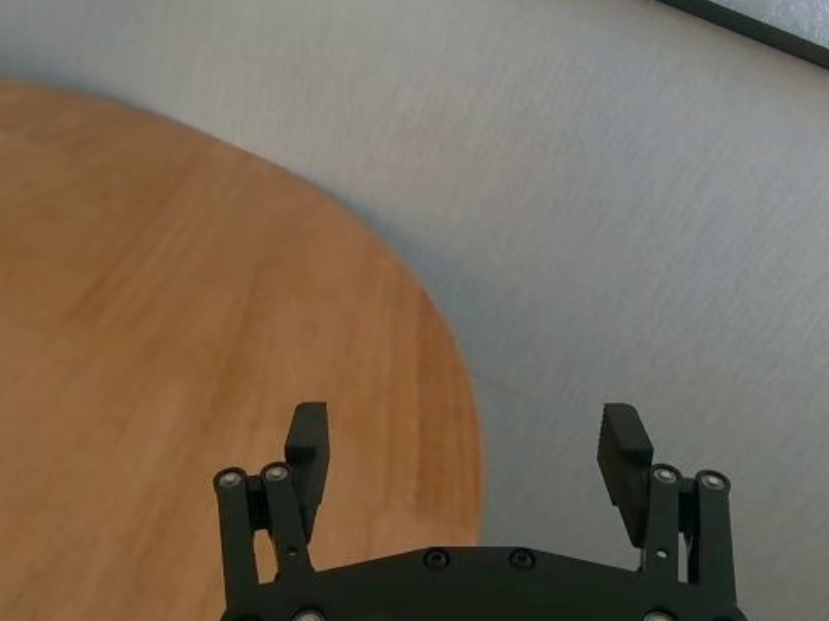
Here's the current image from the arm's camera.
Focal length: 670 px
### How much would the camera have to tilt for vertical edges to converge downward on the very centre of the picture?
57 deg

